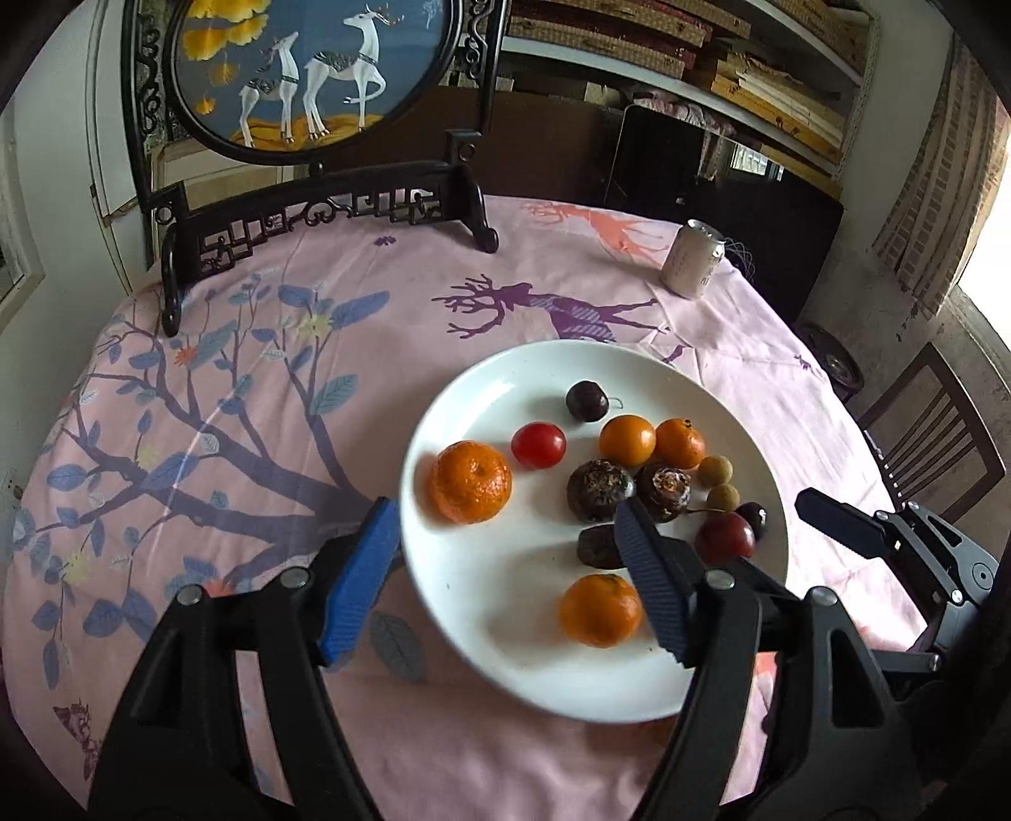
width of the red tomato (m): 0.03
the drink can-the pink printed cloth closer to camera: pink printed cloth
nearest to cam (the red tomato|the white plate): white plate
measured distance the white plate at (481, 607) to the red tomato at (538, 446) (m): 0.10
